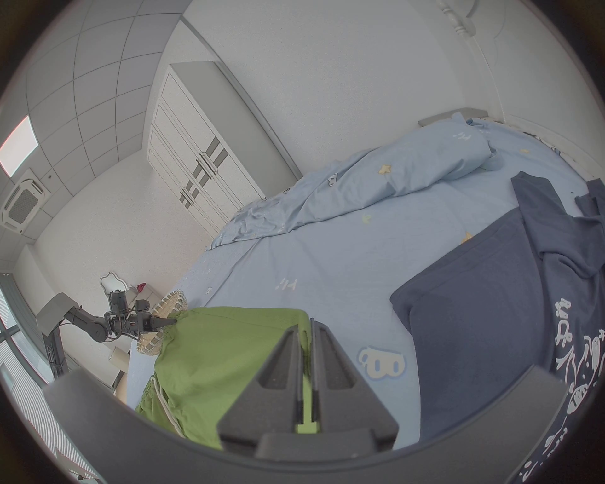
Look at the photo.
<question>hey which is further back, the surface at [233, 298] or the surface at [175, 212]</question>
<answer>The surface at [175, 212]</answer>
<question>Tell me how far into the scene the surface at [300, 186] sits, measured from the camera. Measure in inches.</question>
<answer>Approximately 26.3 inches</answer>
<question>Give me the range from the camera to the surface at [437, 306]. Measure in inches.</question>
<answer>Approximately 5.2 inches</answer>
<question>I want the one farther from the camera, the surface at [174, 259] or the surface at [214, 126].</question>
<answer>The surface at [174, 259]</answer>
<question>What's the depth to the surface at [236, 231] (inches)?</question>
<answer>Approximately 33.5 inches</answer>
